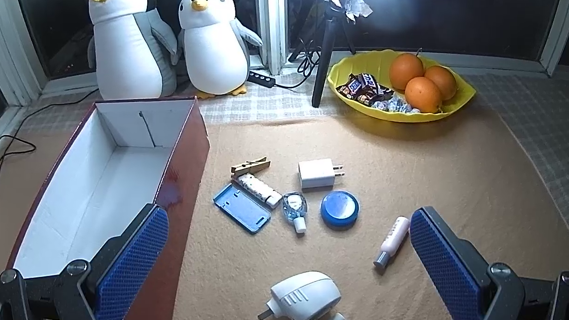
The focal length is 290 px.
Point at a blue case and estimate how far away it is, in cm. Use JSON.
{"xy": [233, 200], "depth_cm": 38.0}
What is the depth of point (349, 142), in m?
0.46
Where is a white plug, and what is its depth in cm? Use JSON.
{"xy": [316, 173], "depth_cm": 39.1}
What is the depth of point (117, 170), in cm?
41.7
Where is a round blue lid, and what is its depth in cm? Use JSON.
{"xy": [339, 207], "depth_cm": 35.9}
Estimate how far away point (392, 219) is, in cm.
35.5
